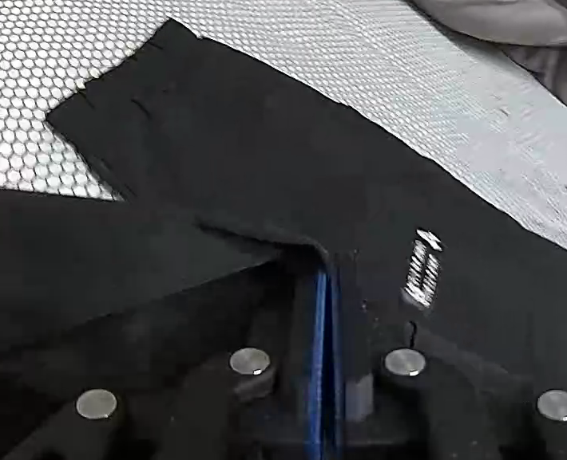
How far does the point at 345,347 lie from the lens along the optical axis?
3.59 inches

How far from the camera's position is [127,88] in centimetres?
30.7

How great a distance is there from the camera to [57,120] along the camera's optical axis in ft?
0.910

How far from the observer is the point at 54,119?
0.909 ft

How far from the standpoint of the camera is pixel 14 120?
0.268 metres

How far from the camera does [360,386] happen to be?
0.082 m

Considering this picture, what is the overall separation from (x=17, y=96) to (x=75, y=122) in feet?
0.154

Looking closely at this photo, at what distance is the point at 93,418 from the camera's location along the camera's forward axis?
7.3cm

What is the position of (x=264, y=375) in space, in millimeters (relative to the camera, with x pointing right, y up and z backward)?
(-4, -26, -84)

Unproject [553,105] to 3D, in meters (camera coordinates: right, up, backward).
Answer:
(0.392, 0.170, -0.628)

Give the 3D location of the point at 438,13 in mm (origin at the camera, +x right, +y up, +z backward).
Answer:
(208, 289, -601)

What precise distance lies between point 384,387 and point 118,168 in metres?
0.232

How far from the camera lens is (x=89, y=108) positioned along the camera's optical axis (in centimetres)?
28.9

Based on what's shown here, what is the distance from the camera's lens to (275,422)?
0.077 m
